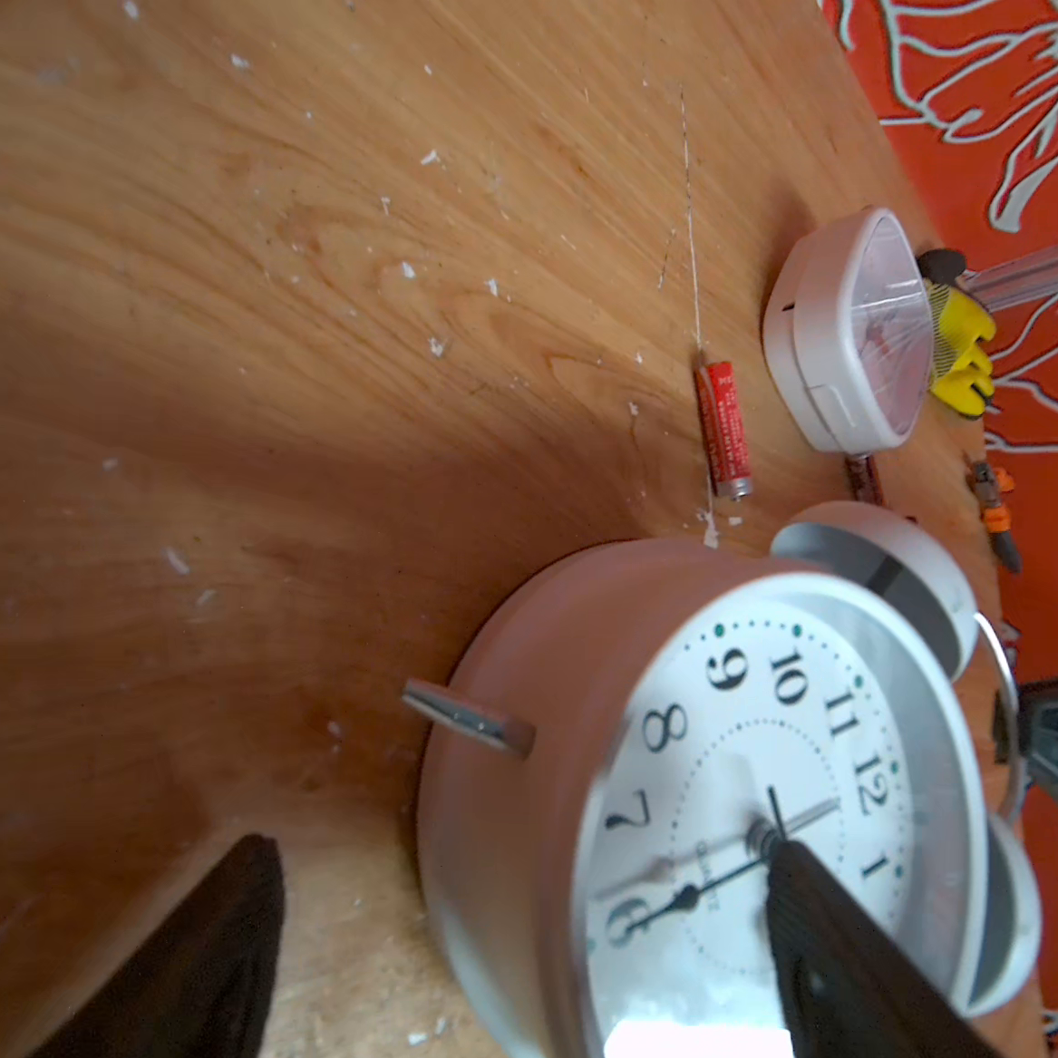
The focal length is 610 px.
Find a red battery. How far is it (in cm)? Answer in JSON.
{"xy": [714, 375], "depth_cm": 22.8}
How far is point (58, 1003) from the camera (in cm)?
8.8
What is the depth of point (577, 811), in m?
0.093
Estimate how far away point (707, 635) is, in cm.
11.7
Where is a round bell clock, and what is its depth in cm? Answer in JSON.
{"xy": [690, 696], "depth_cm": 11.7}
